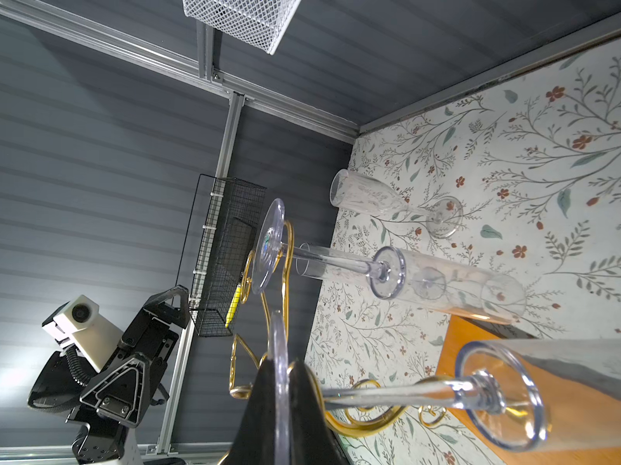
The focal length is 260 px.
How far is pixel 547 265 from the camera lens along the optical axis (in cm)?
34.0

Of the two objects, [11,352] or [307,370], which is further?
[11,352]

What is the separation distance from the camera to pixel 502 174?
0.405m

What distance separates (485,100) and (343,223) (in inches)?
16.74

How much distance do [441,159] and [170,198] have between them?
65.6cm

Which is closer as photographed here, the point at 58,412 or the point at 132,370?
the point at 132,370

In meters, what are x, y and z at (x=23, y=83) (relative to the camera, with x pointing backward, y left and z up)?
(-0.537, 0.674, 0.328)

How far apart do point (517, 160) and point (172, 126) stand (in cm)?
73.7

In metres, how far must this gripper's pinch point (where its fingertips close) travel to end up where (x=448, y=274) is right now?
0.199

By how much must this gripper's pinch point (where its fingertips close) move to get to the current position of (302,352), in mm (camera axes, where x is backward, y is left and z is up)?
(-806, 21, -335)

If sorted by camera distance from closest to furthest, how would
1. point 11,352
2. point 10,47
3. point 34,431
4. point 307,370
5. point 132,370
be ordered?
point 307,370 → point 132,370 → point 10,47 → point 11,352 → point 34,431

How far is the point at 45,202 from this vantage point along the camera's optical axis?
579mm

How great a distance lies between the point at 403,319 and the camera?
0.520 m

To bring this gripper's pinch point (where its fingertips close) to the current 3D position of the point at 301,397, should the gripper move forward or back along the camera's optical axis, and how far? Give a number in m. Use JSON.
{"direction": "back", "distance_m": 0.021}

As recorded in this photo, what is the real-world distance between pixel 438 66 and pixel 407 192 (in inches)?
8.69

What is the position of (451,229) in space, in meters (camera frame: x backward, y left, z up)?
(-0.462, -0.232, 0.004)

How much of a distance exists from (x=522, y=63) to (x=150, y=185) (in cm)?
79.6

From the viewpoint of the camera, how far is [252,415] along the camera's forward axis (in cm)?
6.7

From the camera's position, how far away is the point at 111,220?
2.095 feet

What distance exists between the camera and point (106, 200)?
0.629 m

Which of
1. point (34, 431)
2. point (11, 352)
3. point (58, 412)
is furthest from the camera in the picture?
point (34, 431)

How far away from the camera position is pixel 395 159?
24.71 inches

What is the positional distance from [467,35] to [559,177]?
23.7 cm

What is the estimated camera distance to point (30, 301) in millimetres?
590

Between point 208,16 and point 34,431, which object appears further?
point 34,431

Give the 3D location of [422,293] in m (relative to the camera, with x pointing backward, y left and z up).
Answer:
(-0.232, -0.093, -0.048)

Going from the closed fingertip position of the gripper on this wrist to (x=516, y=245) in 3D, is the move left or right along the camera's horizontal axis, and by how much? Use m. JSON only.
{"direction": "right", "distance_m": 0.279}
